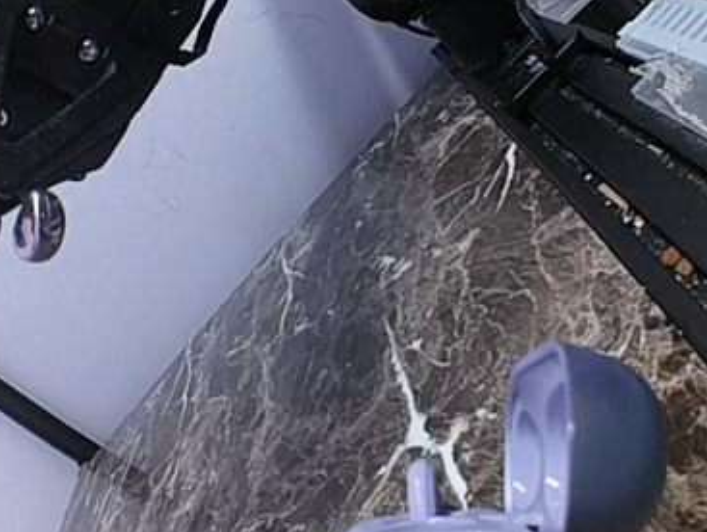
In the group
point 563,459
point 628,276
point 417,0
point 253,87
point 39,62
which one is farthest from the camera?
point 253,87

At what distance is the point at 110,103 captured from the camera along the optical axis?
18.5cm

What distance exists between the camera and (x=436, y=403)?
279 millimetres

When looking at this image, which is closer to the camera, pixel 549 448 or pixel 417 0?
pixel 549 448

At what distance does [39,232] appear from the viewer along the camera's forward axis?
6.13 inches

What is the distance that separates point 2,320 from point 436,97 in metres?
0.65

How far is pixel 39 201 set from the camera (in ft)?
0.51

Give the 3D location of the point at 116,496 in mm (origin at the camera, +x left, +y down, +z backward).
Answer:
(241, 230, -610)

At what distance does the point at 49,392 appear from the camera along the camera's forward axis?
0.87 metres

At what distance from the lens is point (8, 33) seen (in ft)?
0.55

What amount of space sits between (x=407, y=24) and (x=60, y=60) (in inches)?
12.54

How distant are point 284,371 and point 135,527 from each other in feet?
0.69

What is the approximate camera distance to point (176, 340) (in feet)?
2.73

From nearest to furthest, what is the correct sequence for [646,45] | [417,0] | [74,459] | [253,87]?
[646,45], [417,0], [253,87], [74,459]

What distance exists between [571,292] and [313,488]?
0.16 metres

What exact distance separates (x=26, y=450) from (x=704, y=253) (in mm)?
897

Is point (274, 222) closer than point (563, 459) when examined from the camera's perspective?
No

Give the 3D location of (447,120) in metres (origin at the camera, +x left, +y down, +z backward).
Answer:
(-0.071, -0.111, -0.493)

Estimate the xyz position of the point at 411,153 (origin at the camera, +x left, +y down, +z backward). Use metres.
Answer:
(-0.045, -0.088, -0.513)

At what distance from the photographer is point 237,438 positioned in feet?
1.45

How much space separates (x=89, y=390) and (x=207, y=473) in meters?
0.50

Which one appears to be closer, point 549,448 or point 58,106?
point 549,448

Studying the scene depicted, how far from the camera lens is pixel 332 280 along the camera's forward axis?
0.48 m
